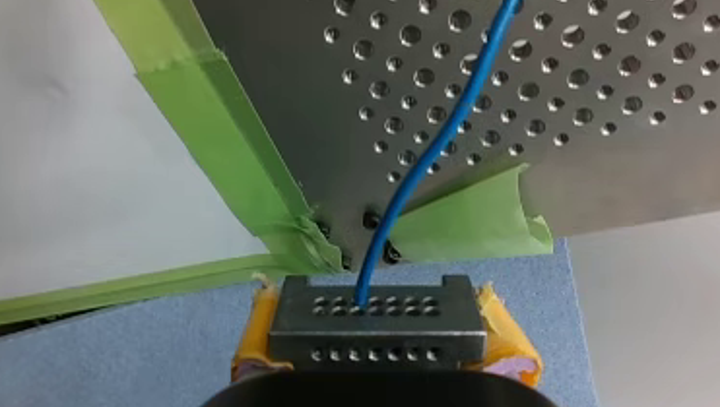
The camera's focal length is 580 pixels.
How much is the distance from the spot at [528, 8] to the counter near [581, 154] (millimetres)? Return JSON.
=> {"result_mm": 81}
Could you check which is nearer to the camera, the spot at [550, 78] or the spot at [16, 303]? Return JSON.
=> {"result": "spot at [550, 78]"}
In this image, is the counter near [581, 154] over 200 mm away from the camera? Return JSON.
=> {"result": true}
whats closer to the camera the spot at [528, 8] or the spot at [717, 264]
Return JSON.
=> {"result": "spot at [528, 8]"}
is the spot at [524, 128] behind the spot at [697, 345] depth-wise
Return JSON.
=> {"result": false}
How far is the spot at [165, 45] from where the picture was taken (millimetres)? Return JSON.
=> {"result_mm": 254}
